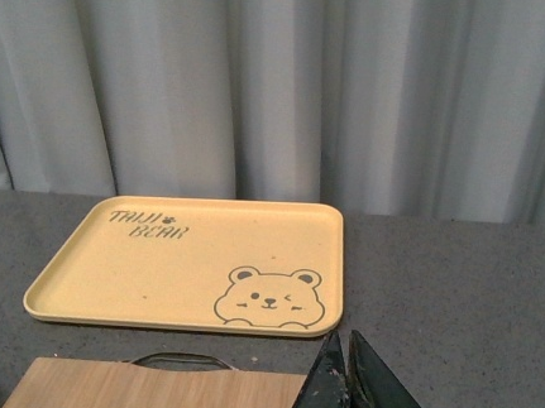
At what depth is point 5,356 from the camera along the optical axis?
447 millimetres

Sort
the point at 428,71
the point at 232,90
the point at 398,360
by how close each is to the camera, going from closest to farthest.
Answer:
the point at 398,360, the point at 428,71, the point at 232,90

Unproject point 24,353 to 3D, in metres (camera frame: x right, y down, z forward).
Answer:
(-0.222, 0.134, 0.450)

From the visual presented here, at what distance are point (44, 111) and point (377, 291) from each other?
1.453ft

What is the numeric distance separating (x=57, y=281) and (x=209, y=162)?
227 mm

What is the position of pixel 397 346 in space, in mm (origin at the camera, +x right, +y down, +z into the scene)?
(113, 129, 444)

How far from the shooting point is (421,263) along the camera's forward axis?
0.555 m

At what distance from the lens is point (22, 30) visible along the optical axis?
1.843ft

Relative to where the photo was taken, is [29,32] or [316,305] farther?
[29,32]

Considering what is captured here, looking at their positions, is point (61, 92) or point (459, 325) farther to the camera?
point (61, 92)

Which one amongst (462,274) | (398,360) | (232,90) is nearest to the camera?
(398,360)

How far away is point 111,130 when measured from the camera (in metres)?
0.656

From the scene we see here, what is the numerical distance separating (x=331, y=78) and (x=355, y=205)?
0.566 feet

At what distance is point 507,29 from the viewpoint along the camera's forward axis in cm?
53.9

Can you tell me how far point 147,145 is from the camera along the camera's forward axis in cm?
64.7

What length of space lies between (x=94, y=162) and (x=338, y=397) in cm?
63.9

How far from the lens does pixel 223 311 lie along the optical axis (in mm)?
488

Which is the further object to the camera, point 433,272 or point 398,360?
point 433,272

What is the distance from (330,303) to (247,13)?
327 mm

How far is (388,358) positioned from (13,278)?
1.322 ft

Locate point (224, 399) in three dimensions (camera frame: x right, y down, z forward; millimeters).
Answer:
(-36, 149, 376)

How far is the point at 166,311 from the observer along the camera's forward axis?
0.489m

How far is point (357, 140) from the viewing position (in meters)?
0.638
